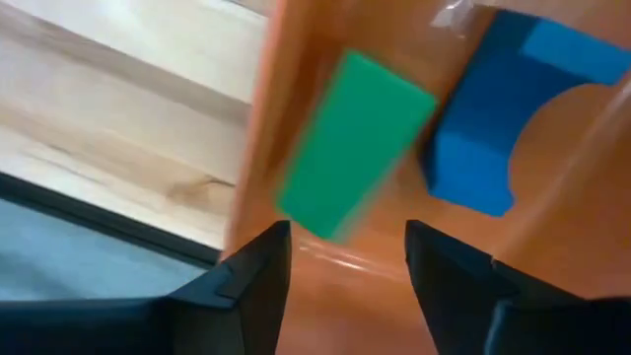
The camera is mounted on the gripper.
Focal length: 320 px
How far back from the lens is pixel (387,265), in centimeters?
Estimated at 18.0 centimeters.
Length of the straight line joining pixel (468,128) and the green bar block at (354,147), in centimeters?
About 4.2 centimeters apart.
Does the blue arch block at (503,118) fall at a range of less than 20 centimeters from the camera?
yes
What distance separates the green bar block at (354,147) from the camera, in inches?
It's 4.3 inches away.
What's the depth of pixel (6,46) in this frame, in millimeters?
It's about 139 millimeters away.
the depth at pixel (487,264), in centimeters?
Estimated at 7.3 centimeters.
